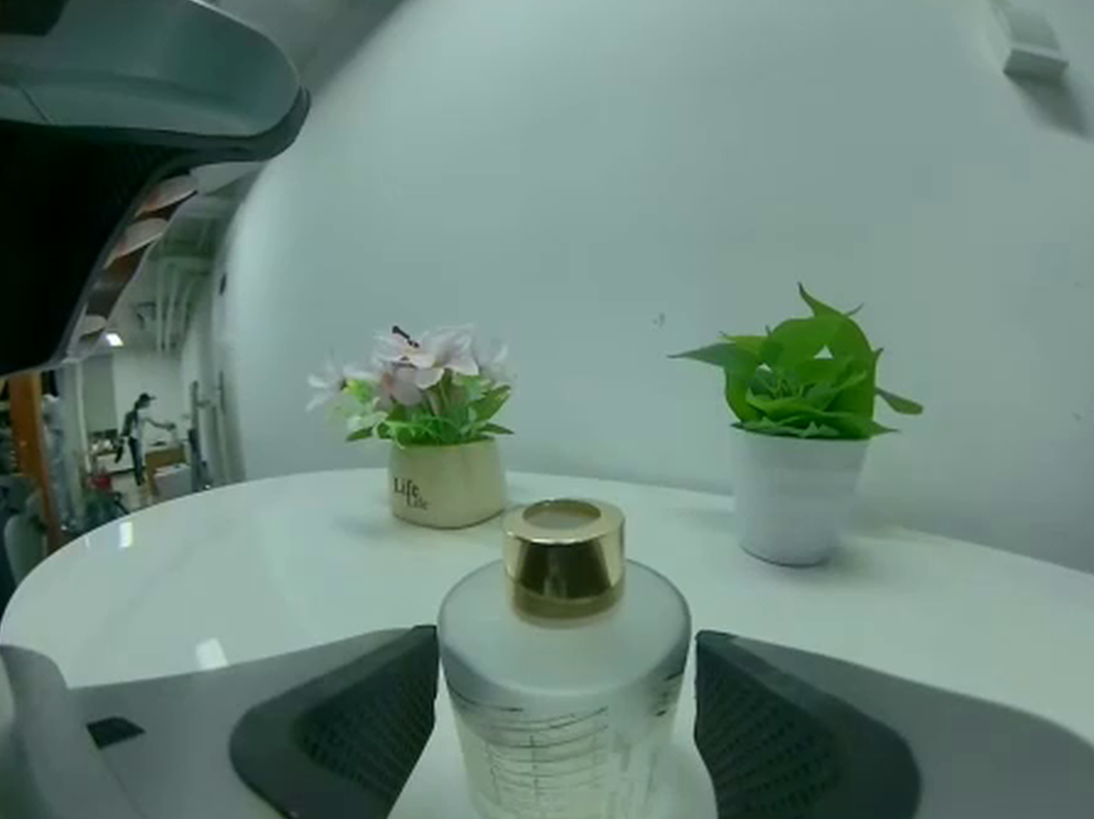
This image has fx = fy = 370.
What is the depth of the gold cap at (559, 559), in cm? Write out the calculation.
Actual size ≈ 2.5 cm
Edges: (504, 559), (624, 559)
Apparent size = 624 − 504 = 120 px
Depth = focal length × actual size / apparent size = 370 × 2.5 / 120 = 7.7 cm
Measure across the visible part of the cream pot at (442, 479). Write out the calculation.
Actual size ≈ 11.2 cm
Edges: (392, 488), (504, 482)
Apparent size = √((504 − 392)² + (488 − 482)²) = 112 px
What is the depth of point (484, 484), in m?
0.357
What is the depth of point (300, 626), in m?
0.183
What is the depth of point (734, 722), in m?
0.065
